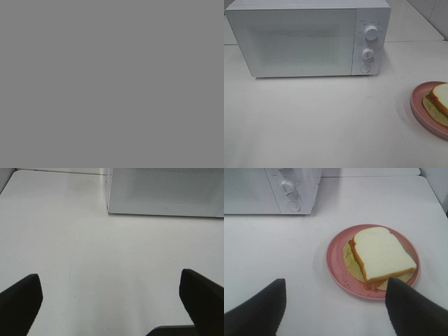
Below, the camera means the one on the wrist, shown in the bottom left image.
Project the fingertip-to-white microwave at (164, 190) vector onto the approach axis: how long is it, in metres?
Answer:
approx. 0.407 meters
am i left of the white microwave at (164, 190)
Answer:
yes
